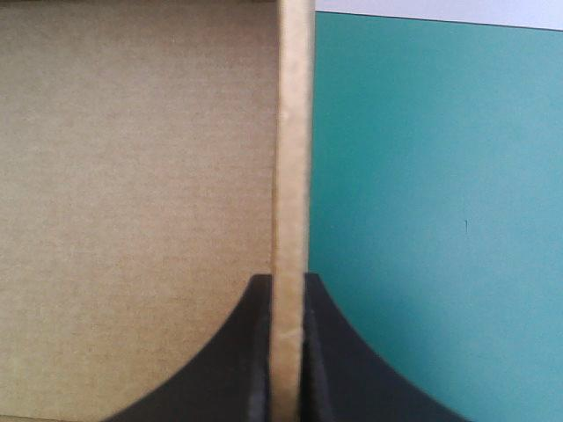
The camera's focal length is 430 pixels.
(1) How far into the scene is point x=536, y=108, counting from the camera in inches?
Solution: 15.6 inches
(2) whether point x=400, y=264 is farther from the viewer than point x=319, y=338
Solution: yes
(3) How long would a straight line from point x=192, y=44 to point x=319, y=338 be in inches?
Solution: 5.2 inches
(4) Looking at this photo, what's the depth of point x=464, y=238 in inches?
Solution: 14.6 inches
(5) Is point x=374, y=86 or point x=192, y=44 the nearer one?
Solution: point x=192, y=44
